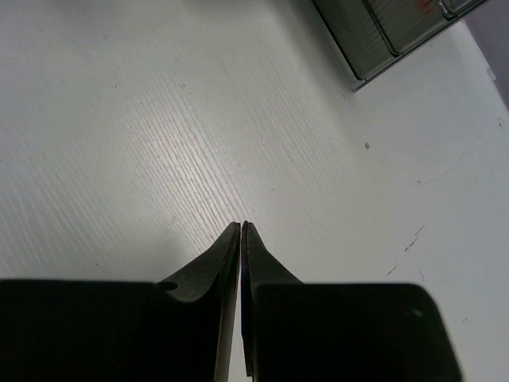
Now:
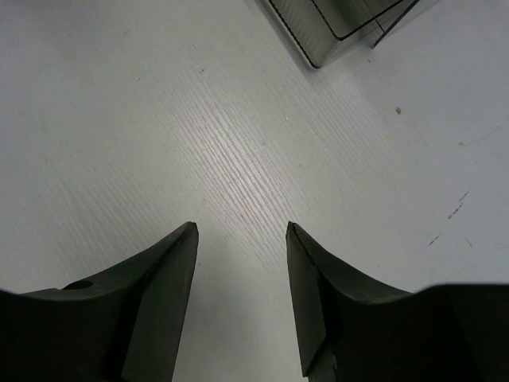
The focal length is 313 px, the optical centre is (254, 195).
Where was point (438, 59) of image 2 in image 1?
[404, 102]
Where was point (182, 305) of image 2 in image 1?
on the gripper
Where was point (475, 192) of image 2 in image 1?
[429, 228]
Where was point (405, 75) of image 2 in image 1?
[374, 113]
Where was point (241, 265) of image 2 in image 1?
hidden
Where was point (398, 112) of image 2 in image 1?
[367, 147]
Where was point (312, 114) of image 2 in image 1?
[288, 141]
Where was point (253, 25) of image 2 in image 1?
[238, 47]
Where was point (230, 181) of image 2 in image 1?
[202, 201]
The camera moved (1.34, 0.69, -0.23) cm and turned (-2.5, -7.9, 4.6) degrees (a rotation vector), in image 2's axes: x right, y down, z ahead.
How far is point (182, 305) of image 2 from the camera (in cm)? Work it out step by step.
Same point in image 1: it moves with the camera, so can't triangulate
Depth by eye ≈ 12.4 cm
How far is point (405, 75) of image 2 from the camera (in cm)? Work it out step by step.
Same point in image 1: (374, 113)
Lens distortion: small
Without the rotation = (374, 113) rotated by (2.5, 7.9, -4.6) degrees = (420, 80)
Shift in x = 420 − 405 = 15 px
Pixels from centre = 420 − 254 = 166 px
Depth = (focal length × move right − pixels from centre × move ahead) ÷ shift = (313 × 1.34 − 166 × (-0.23)) ÷ 15 = (419.42 − (-38.18)) ÷ 15 = 457.6 ÷ 15 = 30.5 cm
